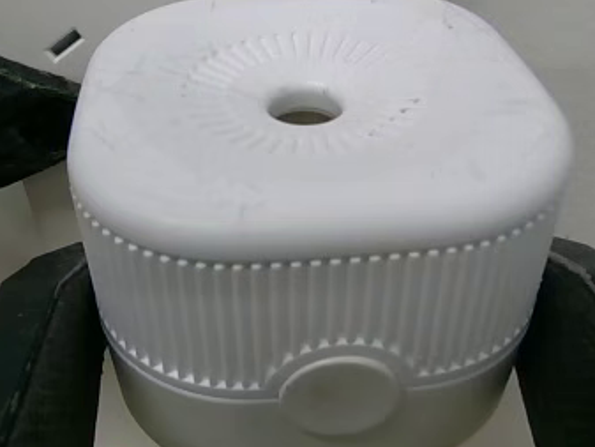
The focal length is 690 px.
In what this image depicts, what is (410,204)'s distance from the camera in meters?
0.068

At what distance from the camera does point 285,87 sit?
3.43 inches

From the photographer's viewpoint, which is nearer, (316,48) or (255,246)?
(255,246)

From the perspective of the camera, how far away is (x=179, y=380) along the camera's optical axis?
0.077m

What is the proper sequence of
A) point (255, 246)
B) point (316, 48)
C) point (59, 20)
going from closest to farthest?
point (255, 246)
point (316, 48)
point (59, 20)

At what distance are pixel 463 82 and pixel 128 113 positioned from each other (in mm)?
41

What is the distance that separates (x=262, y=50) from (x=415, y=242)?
0.039m

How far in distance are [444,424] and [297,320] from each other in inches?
1.03

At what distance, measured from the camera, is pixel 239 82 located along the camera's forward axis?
0.087 meters

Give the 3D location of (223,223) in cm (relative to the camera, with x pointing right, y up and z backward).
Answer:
(-0.7, 0.0, -6.6)

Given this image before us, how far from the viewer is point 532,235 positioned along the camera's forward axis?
7.4cm

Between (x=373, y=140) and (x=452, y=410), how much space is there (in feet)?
0.109

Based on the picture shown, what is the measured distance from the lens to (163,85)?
3.32 inches

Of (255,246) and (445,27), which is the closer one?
(255,246)

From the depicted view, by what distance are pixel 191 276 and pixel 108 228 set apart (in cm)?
1.0

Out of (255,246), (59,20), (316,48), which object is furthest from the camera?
(59,20)

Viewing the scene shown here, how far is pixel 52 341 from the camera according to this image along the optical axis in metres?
0.072

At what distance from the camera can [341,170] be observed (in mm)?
72

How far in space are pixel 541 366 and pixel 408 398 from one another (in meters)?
0.021

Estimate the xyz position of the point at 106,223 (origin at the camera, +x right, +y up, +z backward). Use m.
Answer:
(-0.020, 0.000, -0.070)

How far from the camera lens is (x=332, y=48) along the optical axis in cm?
9.3

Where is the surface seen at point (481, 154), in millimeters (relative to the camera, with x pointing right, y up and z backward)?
(19, 7, -74)
